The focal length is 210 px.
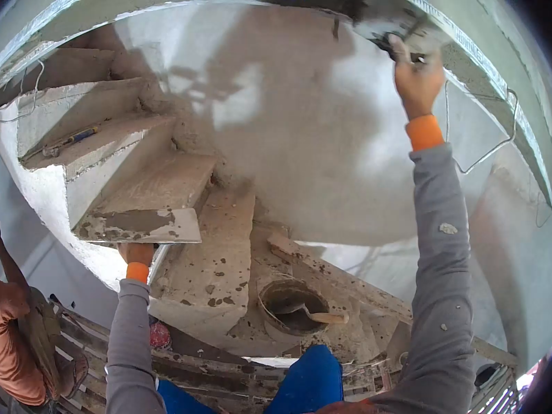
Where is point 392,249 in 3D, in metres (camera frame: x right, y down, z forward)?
(0.994, 0.351, 1.573)

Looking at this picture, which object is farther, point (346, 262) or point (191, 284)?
point (346, 262)

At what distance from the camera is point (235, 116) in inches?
38.96

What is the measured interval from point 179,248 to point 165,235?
32.6cm

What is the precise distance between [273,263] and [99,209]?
32.95 inches

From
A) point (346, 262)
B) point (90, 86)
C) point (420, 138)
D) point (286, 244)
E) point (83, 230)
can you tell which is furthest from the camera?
point (346, 262)

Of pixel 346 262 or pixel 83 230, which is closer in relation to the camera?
pixel 83 230

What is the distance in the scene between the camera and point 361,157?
3.815 feet

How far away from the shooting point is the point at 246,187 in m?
1.25

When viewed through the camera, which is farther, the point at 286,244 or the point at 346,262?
the point at 346,262

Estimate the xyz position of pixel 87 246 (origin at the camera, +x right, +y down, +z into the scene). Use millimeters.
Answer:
(-512, 106, 399)

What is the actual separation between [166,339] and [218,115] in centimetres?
250.0

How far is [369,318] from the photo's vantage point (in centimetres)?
201.7

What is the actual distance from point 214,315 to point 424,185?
612 mm

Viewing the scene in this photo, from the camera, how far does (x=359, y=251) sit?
5.064ft

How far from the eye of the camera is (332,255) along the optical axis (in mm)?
1515

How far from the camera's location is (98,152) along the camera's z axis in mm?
418

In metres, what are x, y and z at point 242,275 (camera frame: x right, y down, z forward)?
(-0.111, 0.230, 0.676)

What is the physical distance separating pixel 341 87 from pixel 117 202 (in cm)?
111.8

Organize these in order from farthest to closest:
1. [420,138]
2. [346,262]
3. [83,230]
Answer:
[346,262]
[83,230]
[420,138]

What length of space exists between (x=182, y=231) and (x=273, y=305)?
452 mm

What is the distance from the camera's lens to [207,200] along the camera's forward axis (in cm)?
106.2

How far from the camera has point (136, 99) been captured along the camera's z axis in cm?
83.7
